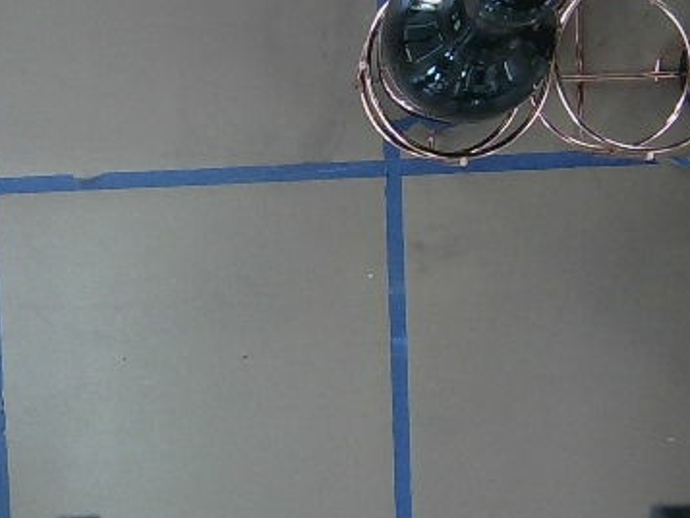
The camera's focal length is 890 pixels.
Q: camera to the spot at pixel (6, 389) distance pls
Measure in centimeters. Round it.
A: 54
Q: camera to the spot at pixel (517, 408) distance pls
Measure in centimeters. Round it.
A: 54
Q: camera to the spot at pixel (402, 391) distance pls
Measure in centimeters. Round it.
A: 54
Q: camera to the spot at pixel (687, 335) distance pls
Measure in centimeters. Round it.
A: 54
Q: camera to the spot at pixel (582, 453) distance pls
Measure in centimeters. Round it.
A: 55
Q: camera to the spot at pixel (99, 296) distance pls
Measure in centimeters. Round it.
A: 53
